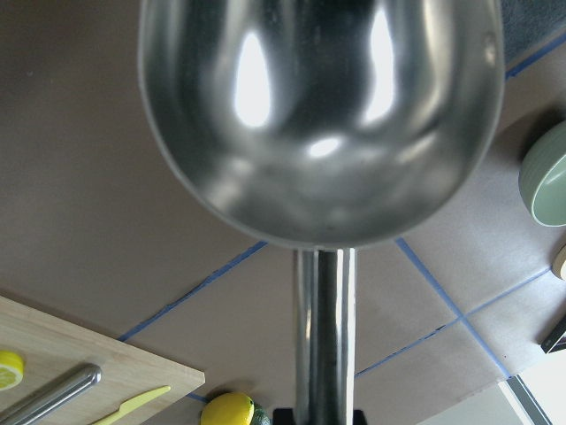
Q1. What's the depth to the spot at pixel [462, 148]?
A1. 127 mm

Q2. How far from the camera would you say the spot at pixel [207, 55] is?
A2. 126 mm

Q3. Distance of the spot at pixel [30, 184] from the lens?
A3. 333 mm

